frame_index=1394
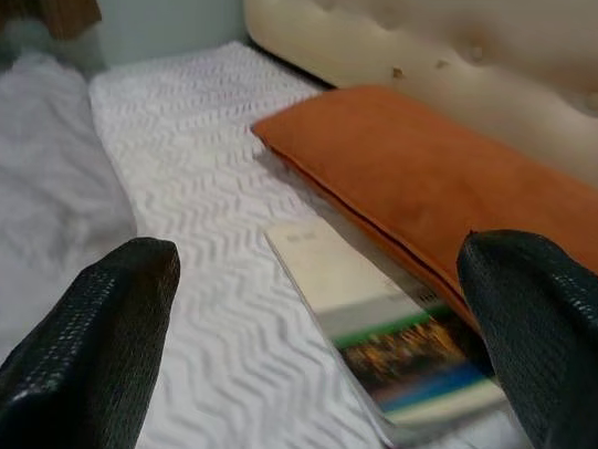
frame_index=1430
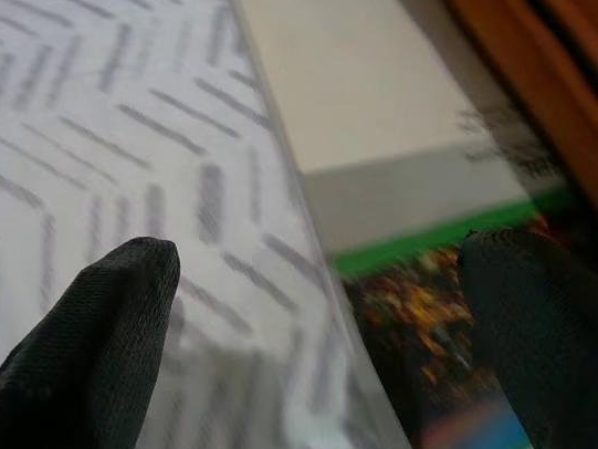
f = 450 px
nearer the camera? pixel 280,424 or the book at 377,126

Pixel 280,424 sits closer.

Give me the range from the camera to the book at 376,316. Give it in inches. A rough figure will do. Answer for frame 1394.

That's 18 inches.

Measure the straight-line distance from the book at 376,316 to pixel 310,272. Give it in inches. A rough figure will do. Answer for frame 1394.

Around 4 inches.

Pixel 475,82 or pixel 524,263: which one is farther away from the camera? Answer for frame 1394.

It's pixel 475,82.

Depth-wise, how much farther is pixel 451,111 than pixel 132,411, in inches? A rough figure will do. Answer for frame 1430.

It's 5 inches deeper.

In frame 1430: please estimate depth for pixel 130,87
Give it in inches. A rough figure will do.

Roughly 7 inches.

